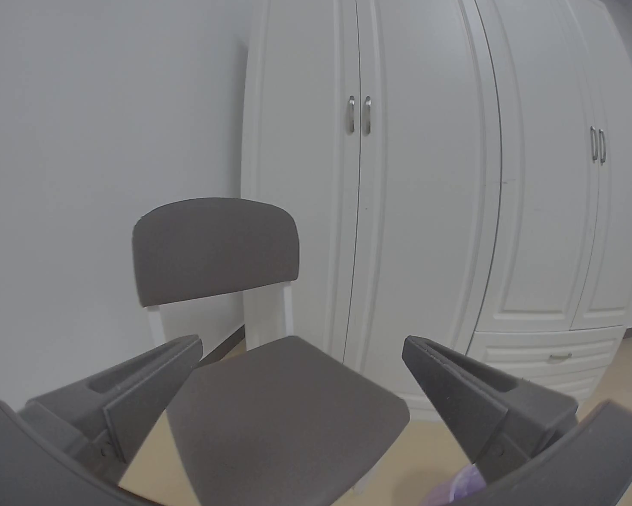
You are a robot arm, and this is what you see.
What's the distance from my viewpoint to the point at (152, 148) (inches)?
~21.8 in
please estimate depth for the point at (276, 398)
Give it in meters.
~0.390 m
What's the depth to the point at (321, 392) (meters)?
~0.415 m
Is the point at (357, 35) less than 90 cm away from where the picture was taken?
yes
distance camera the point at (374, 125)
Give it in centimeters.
~54.9 cm
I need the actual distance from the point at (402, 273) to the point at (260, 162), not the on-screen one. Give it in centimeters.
~55.8 cm
